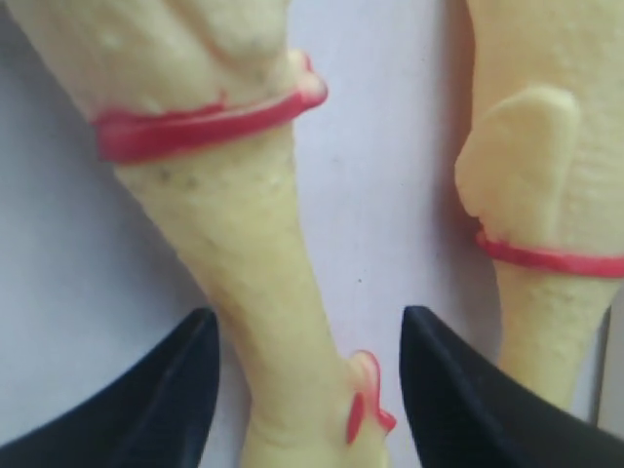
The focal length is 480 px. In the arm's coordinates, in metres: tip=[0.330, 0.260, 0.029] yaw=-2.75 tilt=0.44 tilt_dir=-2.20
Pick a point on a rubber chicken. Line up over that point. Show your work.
Rubber chicken: at (540, 166)
Spot straight below the gripper: (302, 334)
Offset right in the image ≈ 0.077 m
Offset up in the image ≈ 0.044 m
Image right, in the arm's axes = (cos(yaw), sin(yaw)) = (cos(-2.75), sin(-2.75)) = (-0.924, -0.382)
Image up, in the arm's axes = (-sin(yaw), cos(yaw)) = (0.382, -0.924)
Move = offset right × image right + offset up × image up = 0.077 × (-0.924, -0.382) + 0.044 × (0.382, -0.924) = (-0.054, -0.070) m
Goal = tip + move = (0.330, 0.260) + (-0.054, -0.070) = (0.276, 0.190) m
Length of the move = √((-0.054)² + (-0.070)²) = 0.088 m
Lined up already (within 0.02 m)? 0.088 ≥ 0.02, so no
